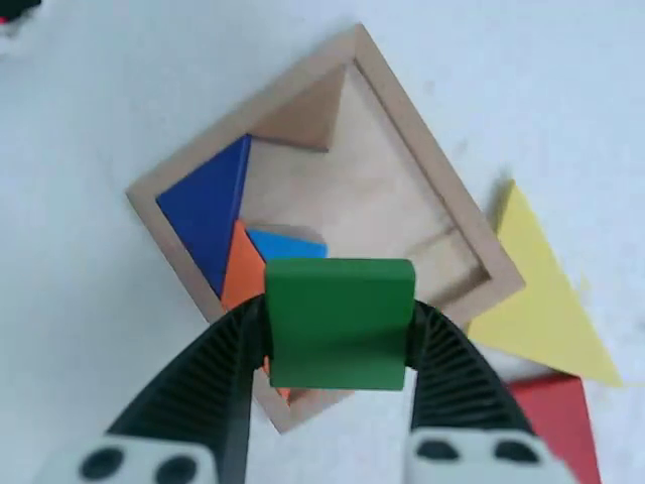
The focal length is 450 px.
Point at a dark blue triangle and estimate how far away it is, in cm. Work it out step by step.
Position in the image: (207, 217)
Opposite edges: (157, 201), (238, 218)
Span in the image = √((238 - 157)² + (218 - 201)²) = 83 px
Real span ≈ 3.5 cm
Depth = focal length × real span / span in the image = 450 × 3.5 / 83 = 19.0 cm
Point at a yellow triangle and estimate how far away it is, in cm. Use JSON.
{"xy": [535, 303], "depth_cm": 18.8}
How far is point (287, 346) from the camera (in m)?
0.13
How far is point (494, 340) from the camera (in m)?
0.19
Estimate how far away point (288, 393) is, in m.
0.20
